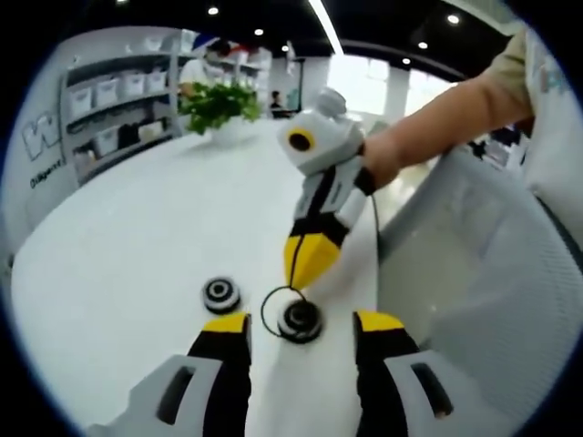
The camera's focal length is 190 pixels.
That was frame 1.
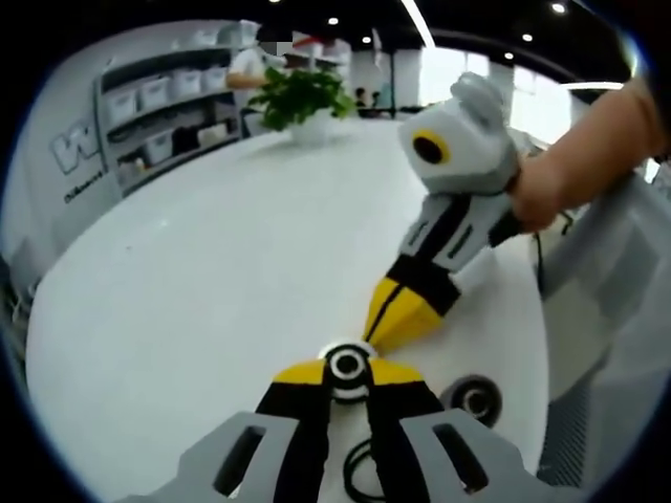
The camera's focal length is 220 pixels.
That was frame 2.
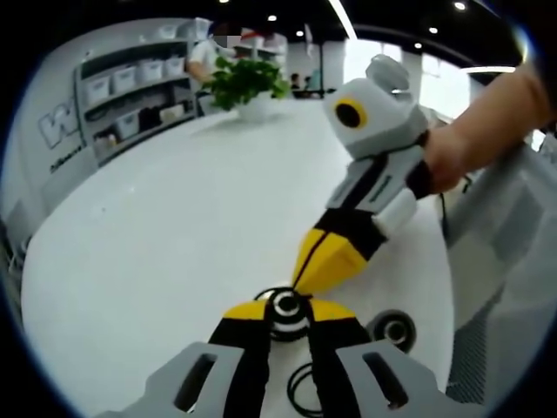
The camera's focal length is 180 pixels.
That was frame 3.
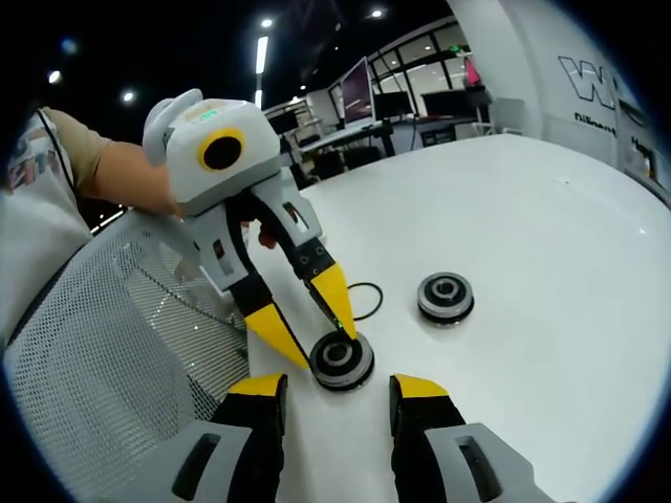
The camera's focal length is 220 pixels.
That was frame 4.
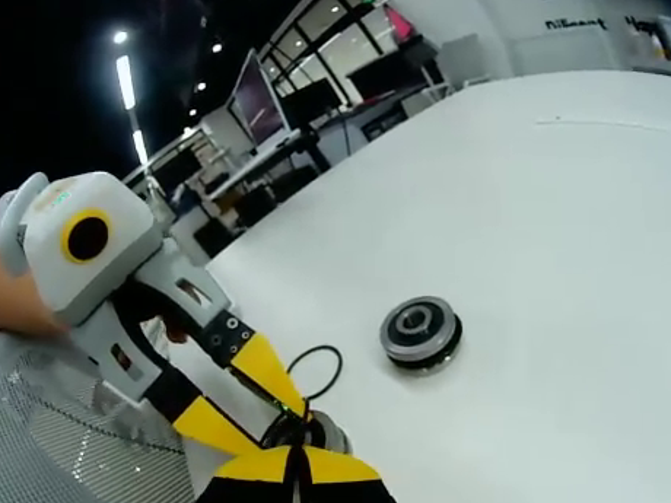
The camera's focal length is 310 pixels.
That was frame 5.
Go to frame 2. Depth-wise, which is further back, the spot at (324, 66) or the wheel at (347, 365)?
The spot at (324, 66).
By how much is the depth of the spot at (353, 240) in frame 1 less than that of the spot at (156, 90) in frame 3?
125.5 cm.
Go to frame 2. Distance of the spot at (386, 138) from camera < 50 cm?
No.
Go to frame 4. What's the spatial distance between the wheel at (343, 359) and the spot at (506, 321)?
Roughly 12.2 cm.
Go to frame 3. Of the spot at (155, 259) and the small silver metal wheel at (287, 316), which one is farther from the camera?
The spot at (155, 259).
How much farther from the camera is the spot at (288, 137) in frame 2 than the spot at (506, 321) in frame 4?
76.0 cm.
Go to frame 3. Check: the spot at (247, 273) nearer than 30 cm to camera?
Yes.
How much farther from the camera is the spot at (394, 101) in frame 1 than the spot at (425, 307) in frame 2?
356.8 cm.
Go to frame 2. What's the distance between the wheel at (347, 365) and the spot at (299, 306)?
Roughly 7.6 cm.
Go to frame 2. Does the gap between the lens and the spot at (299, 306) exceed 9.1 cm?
Yes.
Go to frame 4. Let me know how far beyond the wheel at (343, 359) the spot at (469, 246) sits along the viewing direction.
Roughly 7.1 cm.
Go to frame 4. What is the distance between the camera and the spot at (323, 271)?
Roughly 13.4 cm.
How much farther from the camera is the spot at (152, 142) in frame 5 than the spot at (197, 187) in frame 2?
321.1 cm.
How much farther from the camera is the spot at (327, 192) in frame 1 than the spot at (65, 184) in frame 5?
8.9 cm.
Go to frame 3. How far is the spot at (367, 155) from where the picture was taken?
Roughly 14.4 cm.
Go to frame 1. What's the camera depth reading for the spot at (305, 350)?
Roughly 15.5 cm.
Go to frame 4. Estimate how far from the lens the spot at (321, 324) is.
Roughly 18.2 cm.
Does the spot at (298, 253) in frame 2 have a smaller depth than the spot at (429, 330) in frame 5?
No.
